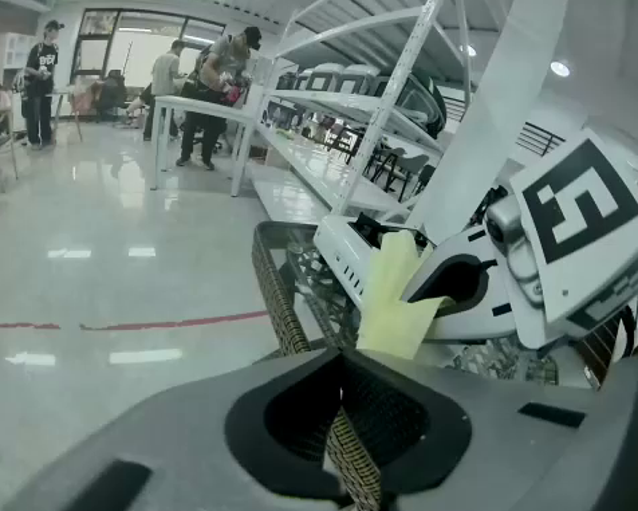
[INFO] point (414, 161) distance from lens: 2.130 metres.
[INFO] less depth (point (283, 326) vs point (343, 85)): Point (283, 326).
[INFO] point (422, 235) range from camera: 0.401 metres.
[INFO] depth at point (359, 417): 0.085 metres.
